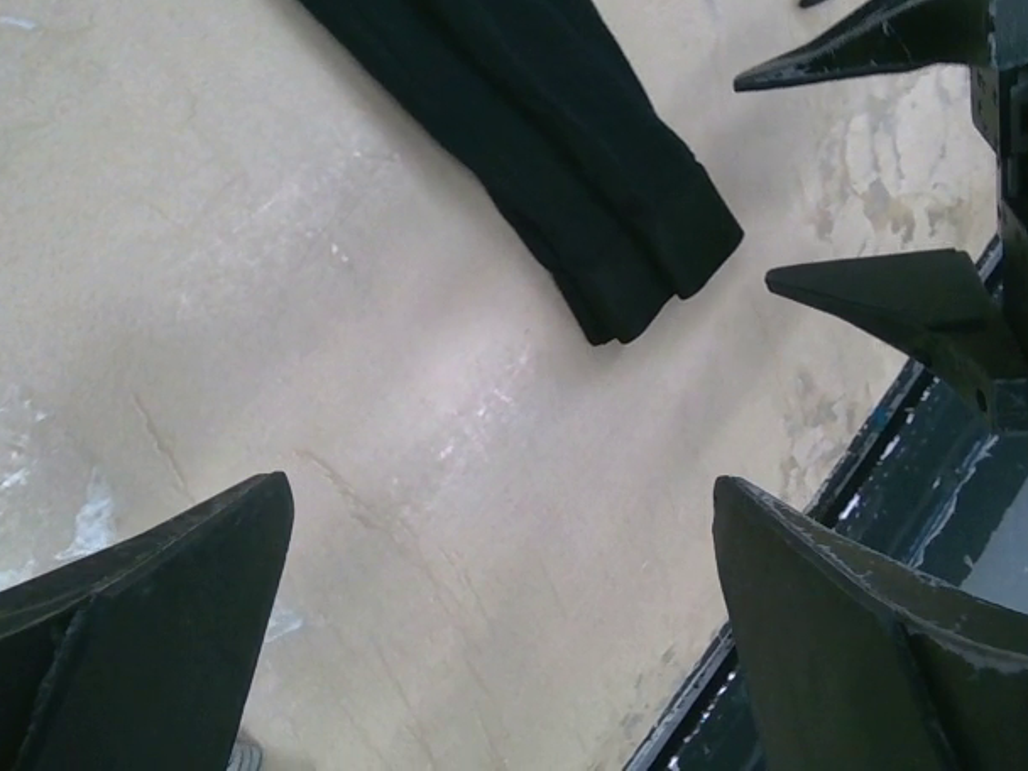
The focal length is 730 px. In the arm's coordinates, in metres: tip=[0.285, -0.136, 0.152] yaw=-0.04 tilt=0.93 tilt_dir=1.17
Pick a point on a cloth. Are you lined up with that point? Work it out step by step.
Cloth: pixel (479, 36)
Spot straight below the gripper: (350, 434)
Error right in the image ≈ 0.039 m
Error up in the image ≈ 0.149 m
Image right, in the arm's axes = (cos(yaw), sin(yaw)) = (cos(-0.04), sin(-0.04)) = (0.999, -0.040)
Image up, in the arm's axes = (-sin(yaw), cos(yaw)) = (0.040, 0.999)
Move = error right × image right + error up × image up = 0.039 × (0.999, -0.040) + 0.149 × (0.040, 0.999) = (0.045, 0.147) m
Goal = tip + move = (0.285, -0.136) + (0.045, 0.147) = (0.330, 0.011) m
Distance to move = √(0.045² + 0.147²) = 0.154 m
Lined up (within 0.02 m)? 0.154 ≥ 0.02, so no
